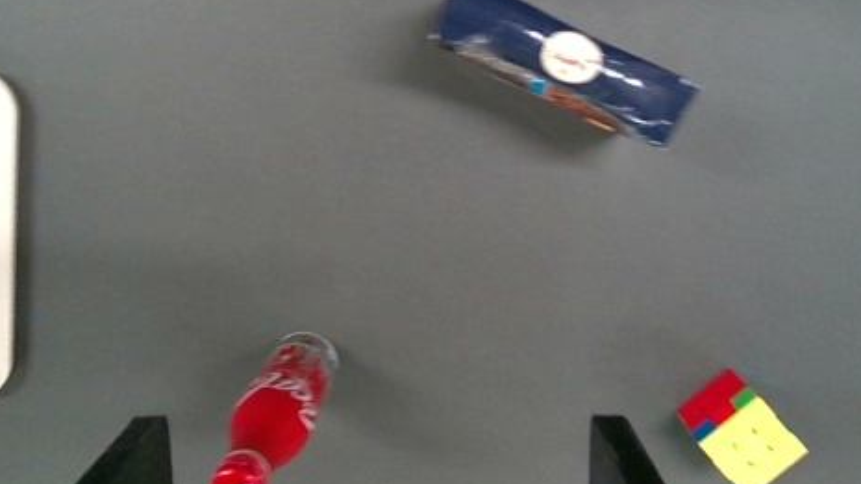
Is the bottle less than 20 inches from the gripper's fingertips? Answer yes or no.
yes

